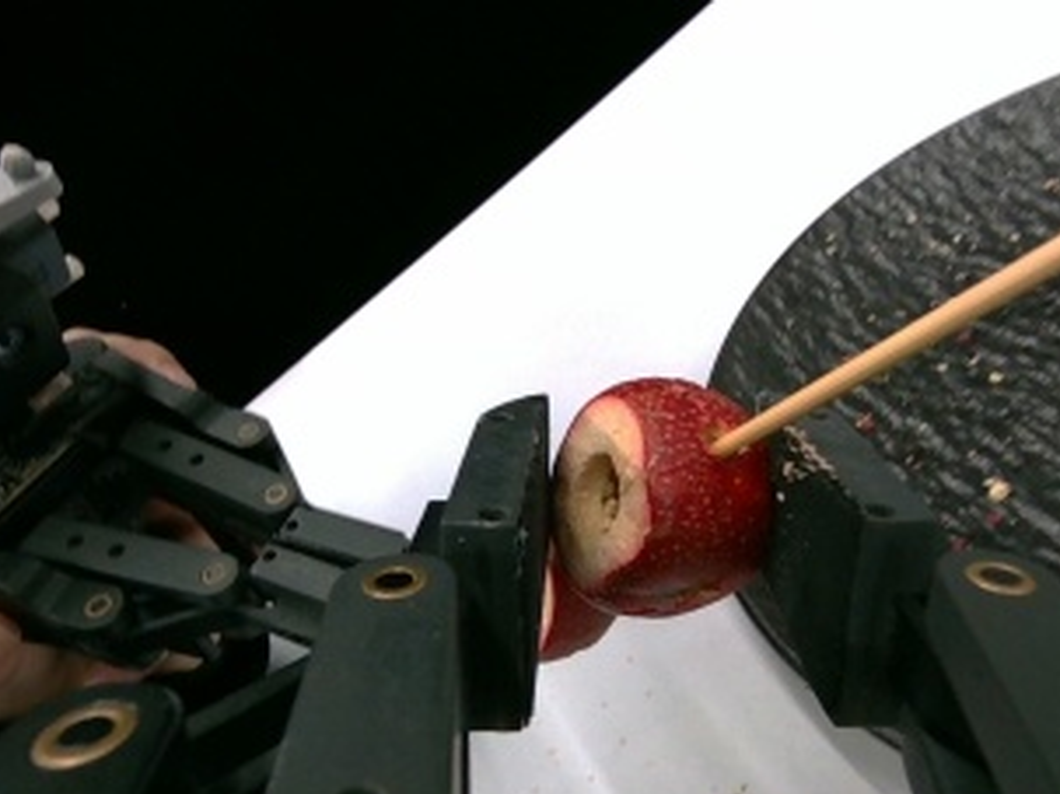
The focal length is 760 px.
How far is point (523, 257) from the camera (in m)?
0.417
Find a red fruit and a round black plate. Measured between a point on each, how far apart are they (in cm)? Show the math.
Red fruit: at (659, 505), depth ≈ 8.5 cm
Round black plate: at (1030, 407), depth ≈ 17.3 cm
Difference in the image plane ≈ 9.2 cm
Depth difference = 17.3 - 8.5 = 8.8 cm
Total distance = √(difference in the image plane² + depth difference²) = √(9.2² + 8.8²) = 12.7 cm
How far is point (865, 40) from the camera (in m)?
0.356
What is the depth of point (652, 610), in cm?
9.1
